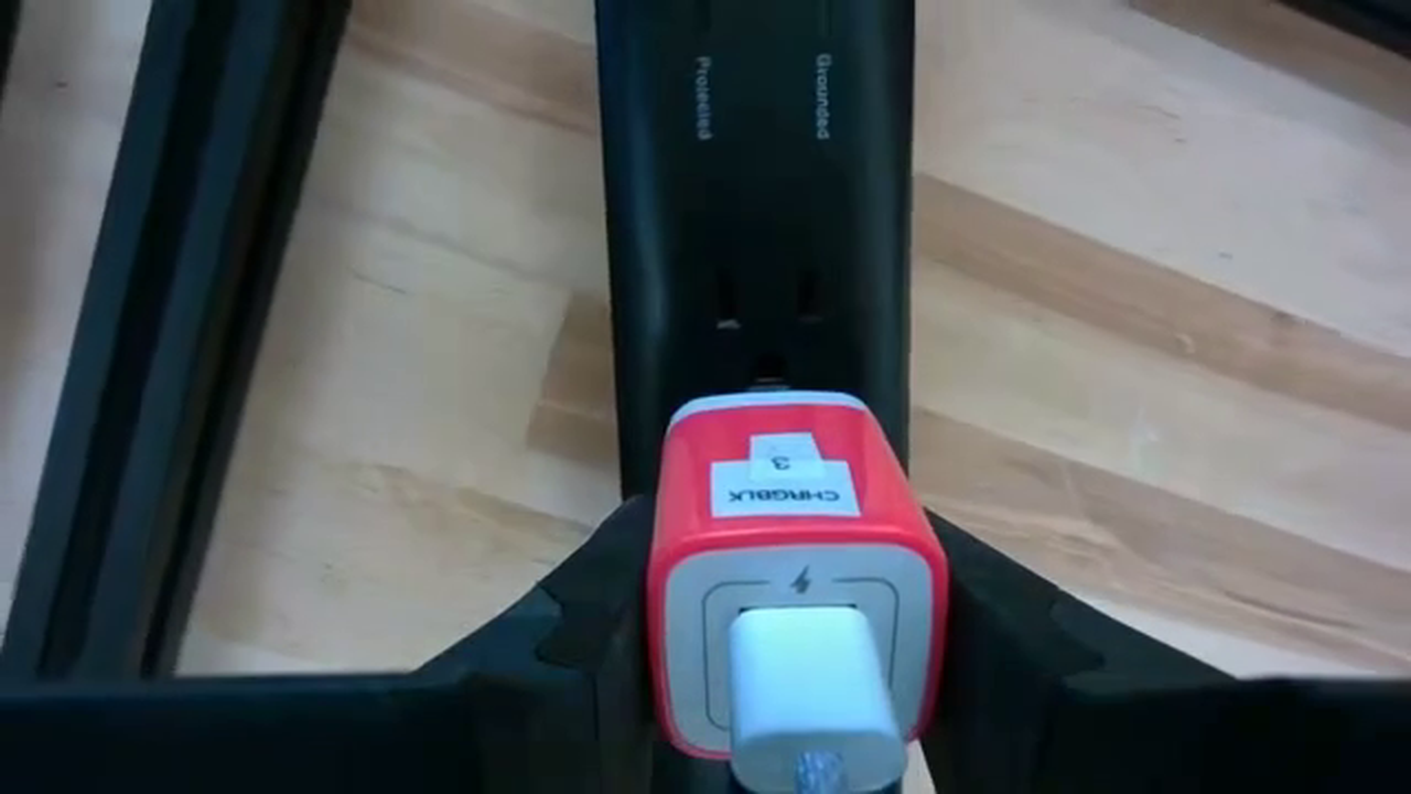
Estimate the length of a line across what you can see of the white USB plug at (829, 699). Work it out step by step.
Real size ≈ 1.5 cm
Edges: (733, 701), (890, 698)
Size in pixels = √((890 - 733)² + (701 - 698)²) = 157 px
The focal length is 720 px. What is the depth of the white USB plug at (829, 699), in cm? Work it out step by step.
Distance from the camera = focal length · real size / size in pixels = 720 · 1.5 / 157 = 6.9 cm
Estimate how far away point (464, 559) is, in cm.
13.6
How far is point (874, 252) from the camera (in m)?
0.10
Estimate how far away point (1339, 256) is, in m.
0.13
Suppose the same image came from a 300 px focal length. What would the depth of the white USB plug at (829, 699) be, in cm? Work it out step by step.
Distance from the camera = focal length · real size / size in pixels = 300 · 1.5 / 157 = 2.9 cm
